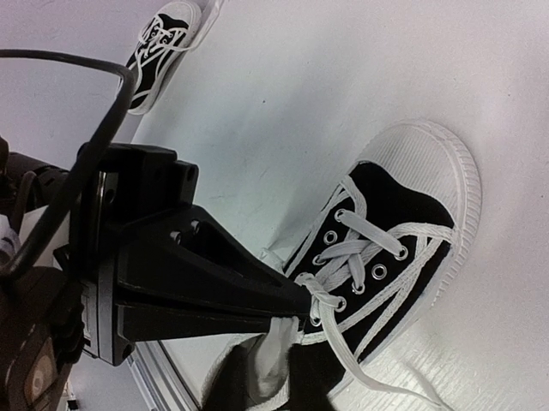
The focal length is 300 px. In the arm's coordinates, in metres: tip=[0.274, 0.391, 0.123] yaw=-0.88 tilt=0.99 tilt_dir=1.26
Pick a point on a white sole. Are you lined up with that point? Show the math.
White sole: pixel (469, 193)
Spot straight below the gripper: (354, 332)
Gap right in the picture ≈ 0.070 m
Gap up in the picture ≈ 0.069 m
Picture right, in the arm's axes = (cos(yaw), sin(yaw)) = (cos(-0.88), sin(-0.88)) = (0.637, -0.771)
Picture up, in the arm's axes = (-sin(yaw), cos(yaw)) = (0.771, 0.637)
Move = gap right · picture right + gap up · picture up = 0.070 · (0.637, -0.771) + 0.069 · (0.771, 0.637) = (0.098, -0.010) m
Goal = tip + move = (0.274, 0.391) + (0.098, -0.010) = (0.372, 0.381) m
Length of the move = √(0.098² + (-0.010)²) = 0.099 m
Lined up (within 0.02 m)? 0.099 ≥ 0.02, so no
